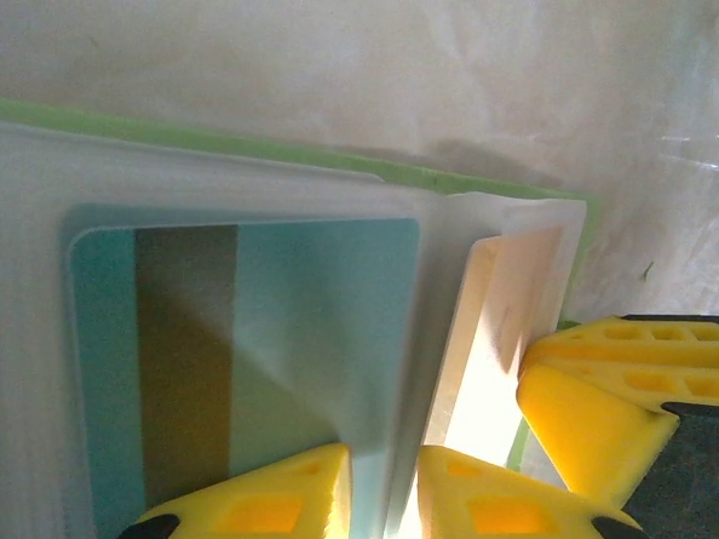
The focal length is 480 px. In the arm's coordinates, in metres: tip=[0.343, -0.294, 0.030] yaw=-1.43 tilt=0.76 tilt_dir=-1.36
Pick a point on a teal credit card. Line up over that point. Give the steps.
Teal credit card: pixel (304, 316)
Going straight down, the gripper lands at: (360, 451)
Error right in the image ~ -0.011 m
Error up in the image ~ 0.034 m
Image right, in the arm's axes = (cos(yaw), sin(yaw)) = (cos(-1.43), sin(-1.43)) = (0.140, -0.990)
Image up, in the arm's axes = (-sin(yaw), cos(yaw)) = (0.990, 0.140)
Move = error right * image right + error up * image up = -0.011 * (0.140, -0.990) + 0.034 * (0.990, 0.140) = (0.032, 0.016) m
New position = tip + move = (0.343, -0.294) + (0.032, 0.016) = (0.375, -0.278) m
Length of the move = sqrt(0.032**2 + 0.016**2) = 0.036 m
Already lined up (within 0.02 m)? 0.036 >= 0.02, so no
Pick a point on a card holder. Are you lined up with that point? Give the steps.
Card holder: pixel (242, 191)
Going straight down, the gripper lands at: (360, 451)
Error right in the image ~ -0.018 m
Error up in the image ~ 0.055 m
Image right, in the arm's axes = (cos(yaw), sin(yaw)) = (cos(-1.43), sin(-1.43)) = (0.140, -0.990)
Image up, in the arm's axes = (-sin(yaw), cos(yaw)) = (0.990, 0.140)
Move = error right * image right + error up * image up = -0.018 * (0.140, -0.990) + 0.055 * (0.990, 0.140) = (0.052, 0.026) m
New position = tip + move = (0.343, -0.294) + (0.052, 0.026) = (0.395, -0.268) m
Length of the move = sqrt(0.052**2 + 0.026**2) = 0.058 m
Lined up (within 0.02 m)? 0.058 >= 0.02, so no
